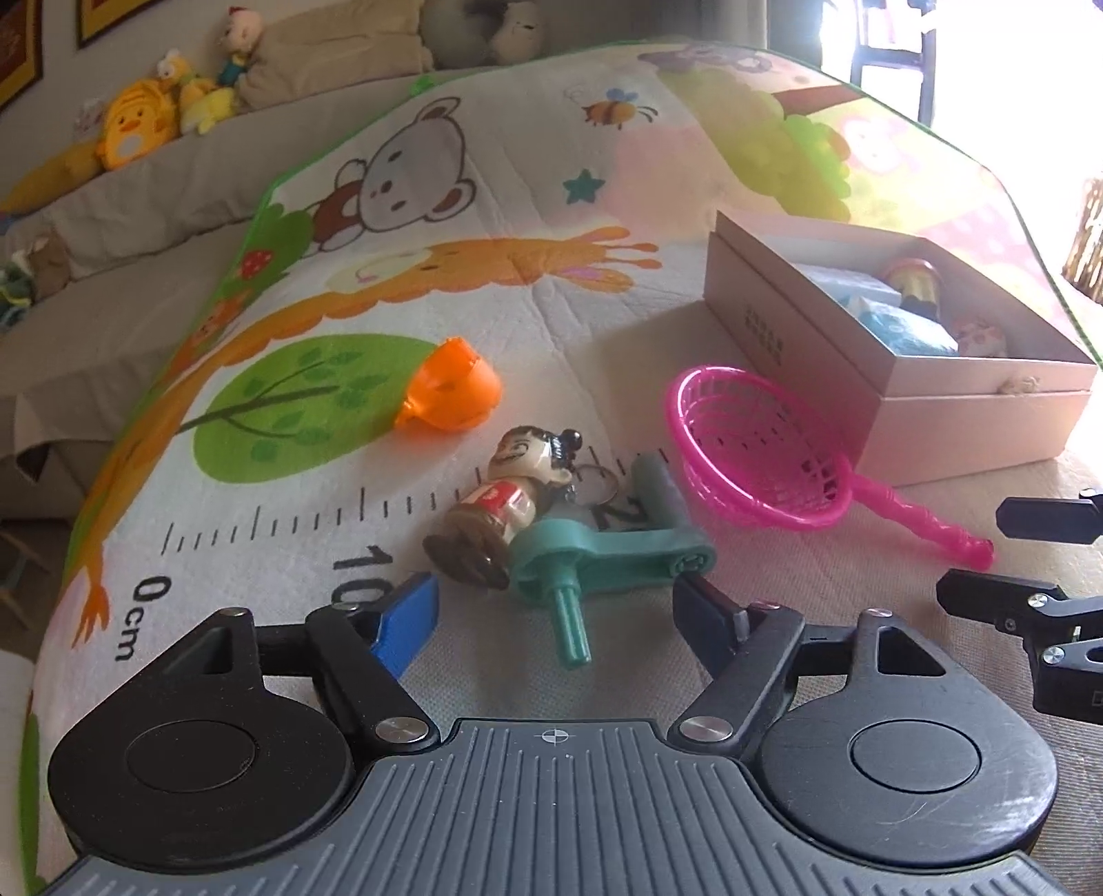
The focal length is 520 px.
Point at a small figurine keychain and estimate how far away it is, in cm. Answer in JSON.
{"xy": [530, 471], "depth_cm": 18.0}
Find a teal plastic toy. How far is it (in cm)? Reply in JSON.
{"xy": [560, 561], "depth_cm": 15.3}
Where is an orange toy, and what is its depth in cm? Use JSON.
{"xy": [453, 393], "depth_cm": 21.0}
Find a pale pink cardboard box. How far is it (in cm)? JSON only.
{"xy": [909, 421], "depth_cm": 17.2}
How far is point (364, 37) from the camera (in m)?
0.850
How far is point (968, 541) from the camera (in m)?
0.160
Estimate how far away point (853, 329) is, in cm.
17.8
